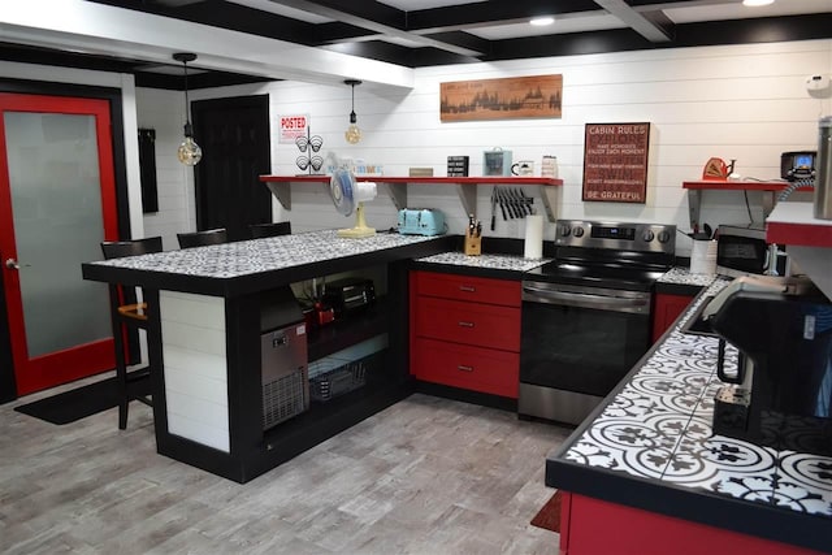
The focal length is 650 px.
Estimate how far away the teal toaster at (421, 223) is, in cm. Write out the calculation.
Edge pixels: (397, 222), (446, 222)
Real size ≈ 35.6 cm
Size in pixels = 446 - 397 = 49 px
Depth = focal length * real size / size in pixels = 650 * 35.6 / 49 = 472.2 cm
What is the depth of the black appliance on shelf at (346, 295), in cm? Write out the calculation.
Edge pixels: (322, 297), (375, 297)
Real size ≈ 35.8 cm
Size in pixels = 375 - 322 = 53 px
Depth = focal length * real size / size in pixels = 650 * 35.8 / 53 = 439.1 cm
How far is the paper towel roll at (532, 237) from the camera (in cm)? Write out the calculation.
Edge pixels: (534, 214), (532, 259)
Real size ≈ 30.9 cm
Size in pixels = sqrt((534 - 532)^2 + (259 - 214)^2) = 45 px
Depth = focal length * real size / size in pixels = 650 * 30.9 / 45 = 446.3 cm
